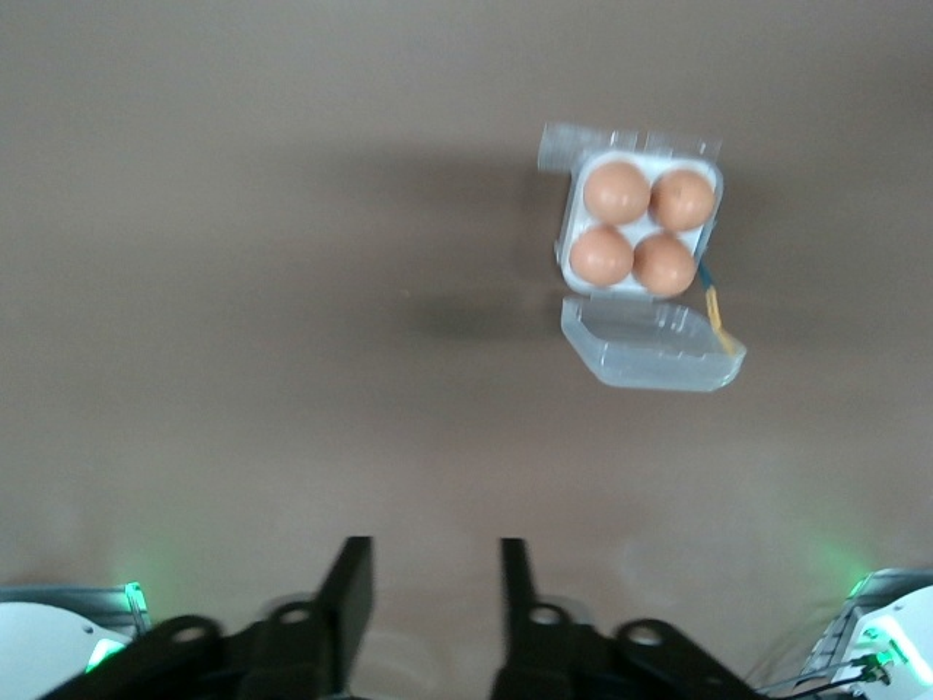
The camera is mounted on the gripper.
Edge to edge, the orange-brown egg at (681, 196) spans 4 cm.
